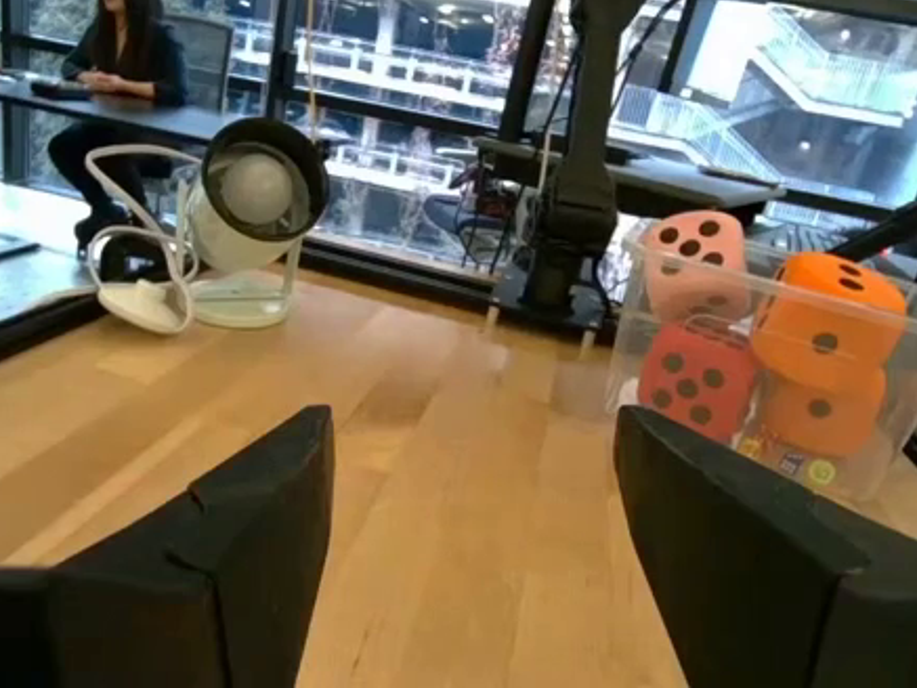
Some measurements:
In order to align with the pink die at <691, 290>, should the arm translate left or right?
right

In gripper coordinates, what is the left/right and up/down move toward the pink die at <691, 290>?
right 196 mm and down 94 mm

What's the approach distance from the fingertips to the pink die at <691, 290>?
375 mm

